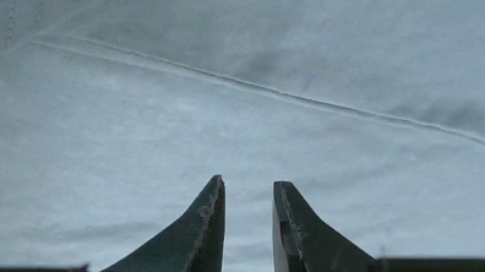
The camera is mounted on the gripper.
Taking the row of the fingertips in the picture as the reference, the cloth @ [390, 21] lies above it.
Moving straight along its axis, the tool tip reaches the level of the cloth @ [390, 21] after 5.9 cm.
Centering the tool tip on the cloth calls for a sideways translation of 5.0 cm to the right.
